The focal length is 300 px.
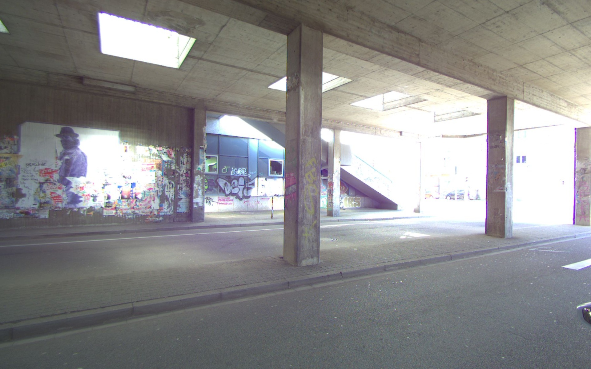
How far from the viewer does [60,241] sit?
7.72 m

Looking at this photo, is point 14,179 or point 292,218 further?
point 14,179

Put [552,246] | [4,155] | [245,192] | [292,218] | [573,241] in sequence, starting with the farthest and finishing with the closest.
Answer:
1. [245,192]
2. [4,155]
3. [573,241]
4. [552,246]
5. [292,218]

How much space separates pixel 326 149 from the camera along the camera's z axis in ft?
53.7

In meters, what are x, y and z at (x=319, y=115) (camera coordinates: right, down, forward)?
(0.38, -1.22, 5.43)

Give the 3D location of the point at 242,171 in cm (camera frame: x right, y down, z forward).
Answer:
(-312, -82, 1722)

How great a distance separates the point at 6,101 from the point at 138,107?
3.67m

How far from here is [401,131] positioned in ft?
61.3

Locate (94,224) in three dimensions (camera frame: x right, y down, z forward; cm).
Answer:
(-708, 125, 1053)

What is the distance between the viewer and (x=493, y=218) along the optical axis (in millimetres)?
9116

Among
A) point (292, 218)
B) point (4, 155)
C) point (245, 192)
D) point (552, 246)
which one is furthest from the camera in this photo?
point (245, 192)

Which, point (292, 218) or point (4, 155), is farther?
point (4, 155)

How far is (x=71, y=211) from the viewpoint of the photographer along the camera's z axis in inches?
406

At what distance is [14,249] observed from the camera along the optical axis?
21.8 ft

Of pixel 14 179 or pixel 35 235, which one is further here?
pixel 14 179

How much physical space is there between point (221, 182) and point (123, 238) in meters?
8.37

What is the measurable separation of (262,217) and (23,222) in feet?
27.0

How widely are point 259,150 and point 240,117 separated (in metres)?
2.72

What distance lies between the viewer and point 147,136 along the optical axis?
11539mm

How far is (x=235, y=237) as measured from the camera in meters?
8.76

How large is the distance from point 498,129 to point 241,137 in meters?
12.3

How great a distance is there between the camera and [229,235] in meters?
9.14

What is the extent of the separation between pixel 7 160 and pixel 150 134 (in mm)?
4159
